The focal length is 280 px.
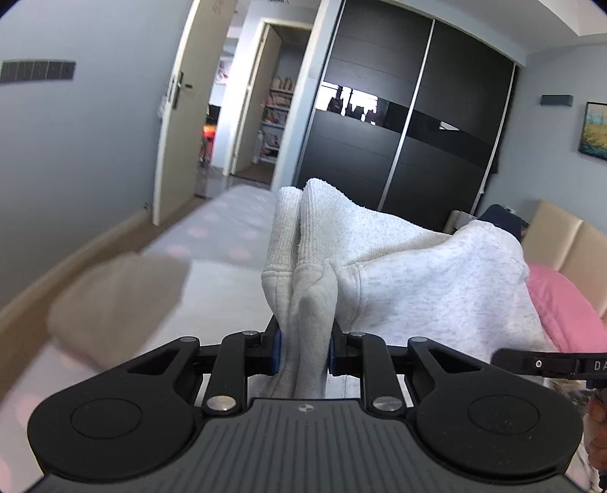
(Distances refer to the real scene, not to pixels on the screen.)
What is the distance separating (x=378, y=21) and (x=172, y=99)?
1784 mm

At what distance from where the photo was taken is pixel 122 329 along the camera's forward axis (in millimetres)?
395

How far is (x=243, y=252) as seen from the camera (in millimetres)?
845

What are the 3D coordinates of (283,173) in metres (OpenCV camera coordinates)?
(-0.185, -0.701, 2.370)

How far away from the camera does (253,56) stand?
2.773 metres

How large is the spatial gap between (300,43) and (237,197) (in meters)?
3.477

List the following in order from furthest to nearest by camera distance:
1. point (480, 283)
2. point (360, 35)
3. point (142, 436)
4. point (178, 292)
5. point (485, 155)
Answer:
1. point (485, 155)
2. point (360, 35)
3. point (178, 292)
4. point (480, 283)
5. point (142, 436)

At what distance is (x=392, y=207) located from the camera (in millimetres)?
2460

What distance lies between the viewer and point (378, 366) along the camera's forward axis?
0.076 m

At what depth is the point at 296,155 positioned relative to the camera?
2297 millimetres

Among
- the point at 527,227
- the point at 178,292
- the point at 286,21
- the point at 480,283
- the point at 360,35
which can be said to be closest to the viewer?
the point at 480,283

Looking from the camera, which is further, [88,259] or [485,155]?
[485,155]

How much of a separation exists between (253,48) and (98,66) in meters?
2.469

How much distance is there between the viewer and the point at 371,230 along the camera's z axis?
0.187 m

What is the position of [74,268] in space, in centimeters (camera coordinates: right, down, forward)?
(-124.8, 7.4, 115.8)

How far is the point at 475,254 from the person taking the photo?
6.22 inches

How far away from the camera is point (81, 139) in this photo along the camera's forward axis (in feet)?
3.209

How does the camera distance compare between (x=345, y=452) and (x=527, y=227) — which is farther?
(x=527, y=227)

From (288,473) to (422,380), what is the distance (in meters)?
0.050

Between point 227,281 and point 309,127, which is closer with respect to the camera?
point 227,281

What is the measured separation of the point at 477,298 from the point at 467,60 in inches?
107.39

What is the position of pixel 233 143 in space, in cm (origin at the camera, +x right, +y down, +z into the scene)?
(-90.2, -139.6, 331.2)

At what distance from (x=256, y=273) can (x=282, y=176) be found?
77.14 inches
